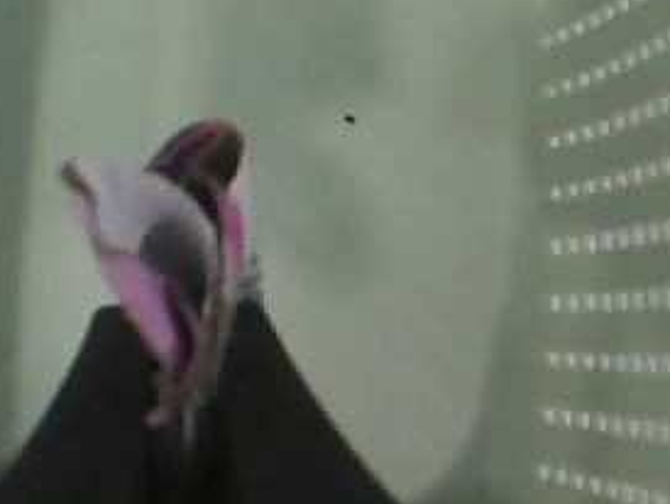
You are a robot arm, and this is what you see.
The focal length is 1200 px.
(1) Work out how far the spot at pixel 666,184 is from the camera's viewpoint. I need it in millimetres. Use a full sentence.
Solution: The depth at the spot at pixel 666,184 is 214 mm.
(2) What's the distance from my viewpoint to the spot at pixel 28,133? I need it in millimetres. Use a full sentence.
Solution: In this image, the depth of the spot at pixel 28,133 is roughly 245 mm.
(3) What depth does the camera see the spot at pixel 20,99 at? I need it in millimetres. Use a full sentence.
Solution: From the lens, the spot at pixel 20,99 is about 245 mm away.
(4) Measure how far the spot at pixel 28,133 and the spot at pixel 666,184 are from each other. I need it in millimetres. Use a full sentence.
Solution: The estimated distance from the spot at pixel 666,184 to the spot at pixel 28,133 is 124 mm.
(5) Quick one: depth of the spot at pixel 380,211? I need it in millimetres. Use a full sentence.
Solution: The z-distance from the camera to the spot at pixel 380,211 is 255 mm.
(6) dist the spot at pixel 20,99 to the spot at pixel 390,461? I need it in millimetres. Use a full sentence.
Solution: A straight line from the spot at pixel 20,99 to the spot at pixel 390,461 would be 105 mm long.
